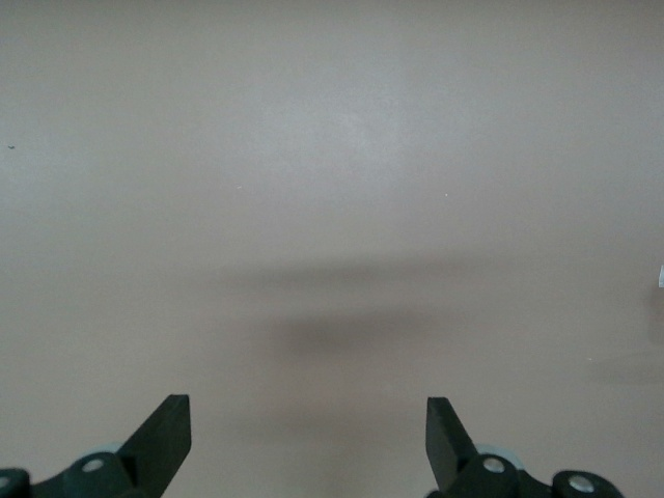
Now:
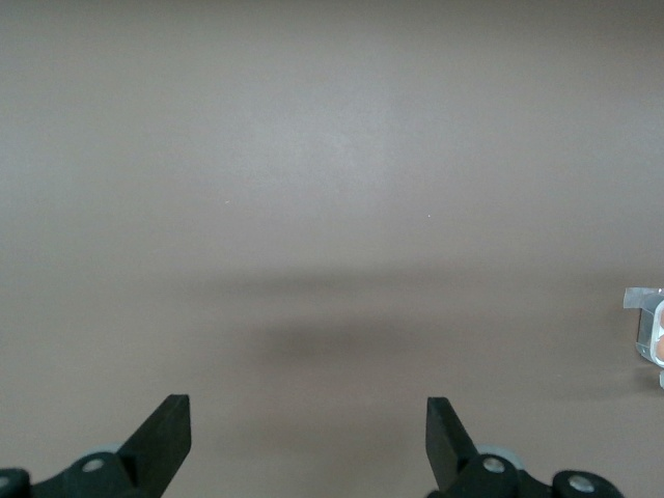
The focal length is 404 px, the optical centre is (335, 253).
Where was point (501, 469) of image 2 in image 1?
on the gripper
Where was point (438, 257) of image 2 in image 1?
[457, 238]
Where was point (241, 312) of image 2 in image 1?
[256, 299]
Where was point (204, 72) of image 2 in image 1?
[211, 55]
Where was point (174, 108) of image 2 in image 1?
[183, 94]
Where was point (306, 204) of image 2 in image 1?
[319, 187]
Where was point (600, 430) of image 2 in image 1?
[635, 416]
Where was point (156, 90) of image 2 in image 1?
[164, 77]
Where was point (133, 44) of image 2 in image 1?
[139, 30]
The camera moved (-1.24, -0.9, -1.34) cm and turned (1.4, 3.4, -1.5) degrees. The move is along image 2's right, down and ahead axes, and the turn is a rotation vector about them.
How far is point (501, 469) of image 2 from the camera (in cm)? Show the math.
Same point in image 1: it moves with the camera, so can't triangulate
Depth ≈ 10.1 cm
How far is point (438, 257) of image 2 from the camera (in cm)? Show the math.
Same point in image 1: (457, 238)
Lens distortion: small
Without the rotation = (457, 238) rotated by (-1.4, -3.4, 1.5) degrees = (431, 251)
Parallax in x = 431 - 438 = -7 px, too small to triangulate
Depth ≈ 56.1 cm
